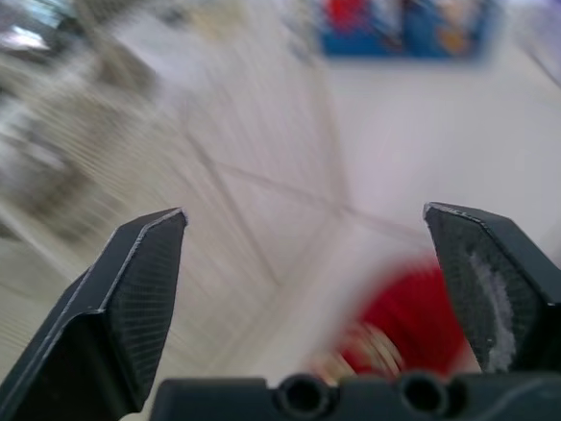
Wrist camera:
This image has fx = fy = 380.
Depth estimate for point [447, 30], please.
401 mm

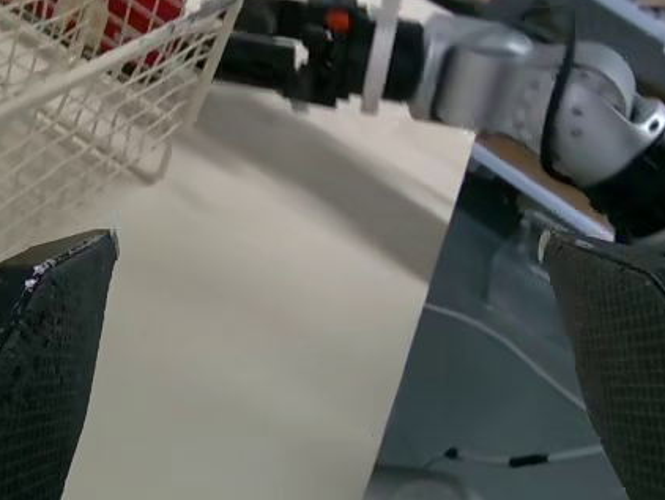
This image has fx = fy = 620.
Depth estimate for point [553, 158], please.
346 mm

